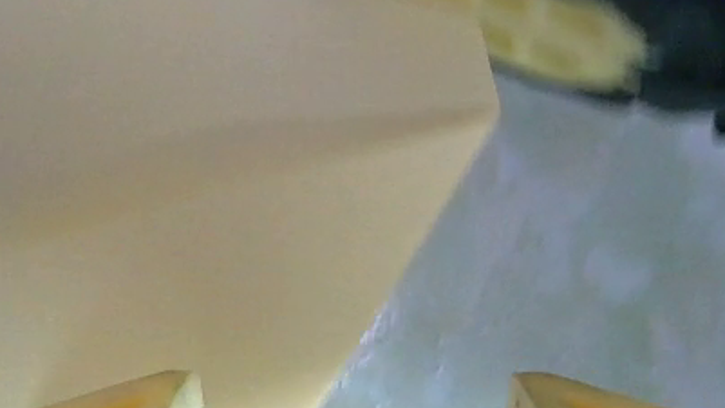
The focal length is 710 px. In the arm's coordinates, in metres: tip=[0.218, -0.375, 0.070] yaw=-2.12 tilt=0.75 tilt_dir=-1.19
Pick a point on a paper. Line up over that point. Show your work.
Paper: pixel (197, 143)
Where the gripper would land: (271, 325)
Error right in the image ≈ -0.010 m
Error up in the image ≈ 0.031 m
Image right, in the arm's axes = (cos(yaw), sin(yaw)) = (cos(-2.12), sin(-2.12)) = (-0.522, -0.853)
Image up, in the arm's axes = (-sin(yaw), cos(yaw)) = (0.853, -0.522)
Move = error right * image right + error up * image up = -0.010 * (-0.522, -0.853) + 0.031 * (0.853, -0.522) = (0.032, -0.008) m
New position = tip + move = (0.218, -0.375) + (0.032, -0.008) = (0.250, -0.383) m
Distance to move = sqrt(0.032^2 + (-0.008)^2) = 0.033 m
Lined up to begin with (within 0.02 m)? 0.033 >= 0.02, so no
